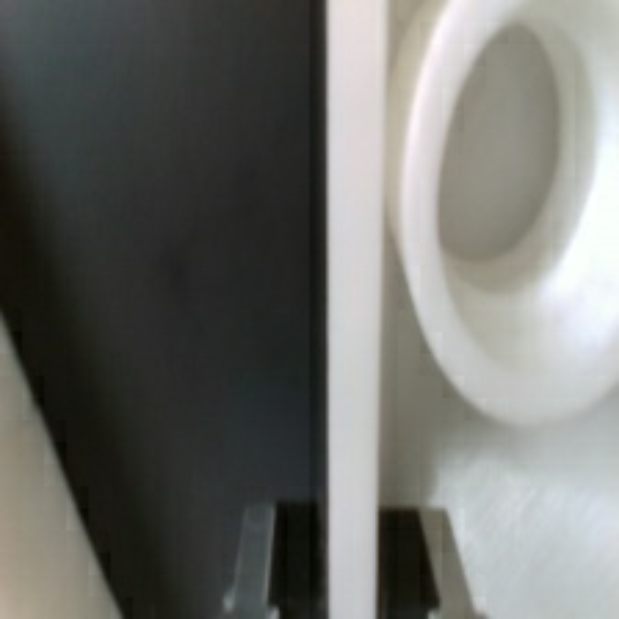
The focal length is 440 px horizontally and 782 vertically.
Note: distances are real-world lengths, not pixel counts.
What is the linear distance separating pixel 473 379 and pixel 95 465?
0.102 m

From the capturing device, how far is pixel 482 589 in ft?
0.282

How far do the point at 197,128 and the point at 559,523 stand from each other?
0.088m

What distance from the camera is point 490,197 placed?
7.5cm

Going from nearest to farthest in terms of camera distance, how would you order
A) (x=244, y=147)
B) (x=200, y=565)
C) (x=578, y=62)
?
1. (x=578, y=62)
2. (x=244, y=147)
3. (x=200, y=565)

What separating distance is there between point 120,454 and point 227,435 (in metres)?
0.031

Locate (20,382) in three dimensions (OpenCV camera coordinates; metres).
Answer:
(-0.077, 0.012, 0.115)

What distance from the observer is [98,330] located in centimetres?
11.3

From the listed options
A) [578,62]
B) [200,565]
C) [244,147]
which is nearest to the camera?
[578,62]

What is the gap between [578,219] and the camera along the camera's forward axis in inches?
2.81

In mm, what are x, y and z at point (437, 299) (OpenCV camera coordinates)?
(18, 0, 63)

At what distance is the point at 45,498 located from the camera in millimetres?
114

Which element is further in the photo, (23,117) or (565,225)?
(23,117)

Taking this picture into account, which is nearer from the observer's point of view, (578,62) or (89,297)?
(578,62)

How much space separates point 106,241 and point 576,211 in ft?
0.333

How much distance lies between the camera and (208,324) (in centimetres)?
10.9

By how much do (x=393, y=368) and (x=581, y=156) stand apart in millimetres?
36

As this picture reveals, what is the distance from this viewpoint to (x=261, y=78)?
0.097 metres

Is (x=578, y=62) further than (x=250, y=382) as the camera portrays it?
No

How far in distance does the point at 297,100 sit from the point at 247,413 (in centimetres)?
4.6

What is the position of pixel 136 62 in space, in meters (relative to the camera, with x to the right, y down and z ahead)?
(-0.041, -0.031, 0.100)

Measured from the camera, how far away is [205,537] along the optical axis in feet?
0.393

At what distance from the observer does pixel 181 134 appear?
0.102 meters
